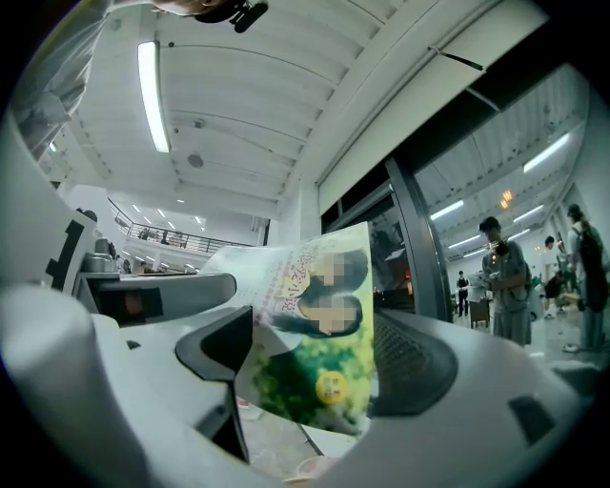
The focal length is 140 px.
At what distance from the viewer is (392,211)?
2.629 feet

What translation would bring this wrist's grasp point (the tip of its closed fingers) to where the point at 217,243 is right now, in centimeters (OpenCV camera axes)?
(-481.2, 12.9, 668.0)

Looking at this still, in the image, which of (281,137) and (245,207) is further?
(245,207)

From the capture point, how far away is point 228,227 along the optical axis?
269.24 inches

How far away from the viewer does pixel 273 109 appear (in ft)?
3.588

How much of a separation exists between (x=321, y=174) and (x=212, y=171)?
5.287 feet

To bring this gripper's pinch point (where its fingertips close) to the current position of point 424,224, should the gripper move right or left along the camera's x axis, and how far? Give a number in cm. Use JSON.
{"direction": "right", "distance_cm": 59.2}

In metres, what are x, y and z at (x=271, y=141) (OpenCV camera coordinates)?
(-0.445, -1.145, 1.443)

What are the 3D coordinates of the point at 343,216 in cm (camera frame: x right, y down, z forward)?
(29.4, -20.0, 120.6)

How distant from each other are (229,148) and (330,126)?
124.0cm

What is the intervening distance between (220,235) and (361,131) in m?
7.665

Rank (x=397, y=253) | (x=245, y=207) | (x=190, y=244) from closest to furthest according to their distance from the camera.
(x=397, y=253) < (x=245, y=207) < (x=190, y=244)

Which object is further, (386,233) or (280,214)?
(280,214)

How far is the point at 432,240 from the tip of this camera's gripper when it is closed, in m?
0.804

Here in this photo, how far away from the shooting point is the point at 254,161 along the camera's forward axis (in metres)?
1.696

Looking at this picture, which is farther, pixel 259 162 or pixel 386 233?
pixel 259 162

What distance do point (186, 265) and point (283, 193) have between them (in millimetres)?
7338

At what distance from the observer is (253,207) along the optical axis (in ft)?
7.881

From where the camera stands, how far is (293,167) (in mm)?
1837

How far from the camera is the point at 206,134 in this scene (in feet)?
4.027

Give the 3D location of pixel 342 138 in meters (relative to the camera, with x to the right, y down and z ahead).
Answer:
(0.307, -0.940, 1.149)

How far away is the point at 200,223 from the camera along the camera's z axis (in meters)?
6.170

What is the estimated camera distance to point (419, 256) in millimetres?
560

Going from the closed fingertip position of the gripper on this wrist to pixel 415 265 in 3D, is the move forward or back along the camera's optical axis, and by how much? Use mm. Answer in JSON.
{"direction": "forward", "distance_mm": 478}

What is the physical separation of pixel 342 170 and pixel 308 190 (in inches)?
20.12

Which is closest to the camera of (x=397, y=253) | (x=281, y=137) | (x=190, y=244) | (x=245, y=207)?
(x=397, y=253)

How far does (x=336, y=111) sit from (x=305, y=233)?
1.162 m
